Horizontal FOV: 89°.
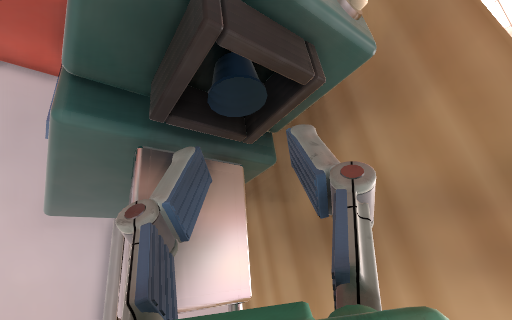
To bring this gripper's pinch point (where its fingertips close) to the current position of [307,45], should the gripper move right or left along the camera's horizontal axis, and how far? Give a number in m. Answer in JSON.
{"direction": "right", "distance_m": 0.036}

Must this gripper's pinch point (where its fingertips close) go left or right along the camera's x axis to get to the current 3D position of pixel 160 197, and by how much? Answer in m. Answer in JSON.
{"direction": "left", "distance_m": 0.032}

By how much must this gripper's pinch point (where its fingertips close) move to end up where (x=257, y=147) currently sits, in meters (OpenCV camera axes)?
(0.006, -0.015, 0.117)

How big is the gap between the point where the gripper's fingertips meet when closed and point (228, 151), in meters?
0.10

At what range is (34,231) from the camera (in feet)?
1.12

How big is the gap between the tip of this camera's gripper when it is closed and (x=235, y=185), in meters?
0.08

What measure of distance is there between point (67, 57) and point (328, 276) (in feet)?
1.10

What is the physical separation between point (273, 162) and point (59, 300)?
321 millimetres

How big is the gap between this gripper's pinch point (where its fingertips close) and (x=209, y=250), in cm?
7.7

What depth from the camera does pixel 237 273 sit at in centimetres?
17.8

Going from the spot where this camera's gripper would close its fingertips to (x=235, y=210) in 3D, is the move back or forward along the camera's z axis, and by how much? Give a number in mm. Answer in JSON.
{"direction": "forward", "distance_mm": 69}

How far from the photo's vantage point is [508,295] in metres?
0.20

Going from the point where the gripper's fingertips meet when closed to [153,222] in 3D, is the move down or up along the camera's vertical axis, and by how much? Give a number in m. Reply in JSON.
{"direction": "down", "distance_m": 0.019}

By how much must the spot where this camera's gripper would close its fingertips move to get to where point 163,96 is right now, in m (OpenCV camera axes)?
(-0.048, -0.039, 0.021)

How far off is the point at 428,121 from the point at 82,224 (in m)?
0.46

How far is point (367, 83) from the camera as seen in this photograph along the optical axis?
12.92 inches

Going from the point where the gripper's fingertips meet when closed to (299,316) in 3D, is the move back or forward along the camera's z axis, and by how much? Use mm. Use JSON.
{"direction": "back", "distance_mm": 81}

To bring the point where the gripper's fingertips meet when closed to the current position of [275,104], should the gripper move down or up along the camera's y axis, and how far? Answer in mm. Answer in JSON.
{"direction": "up", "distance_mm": 41}

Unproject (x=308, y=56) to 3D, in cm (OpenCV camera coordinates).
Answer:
(3.1, -6.1, 15.5)

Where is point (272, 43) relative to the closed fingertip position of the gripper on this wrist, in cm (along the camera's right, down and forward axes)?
(1.3, -6.3, 0.9)
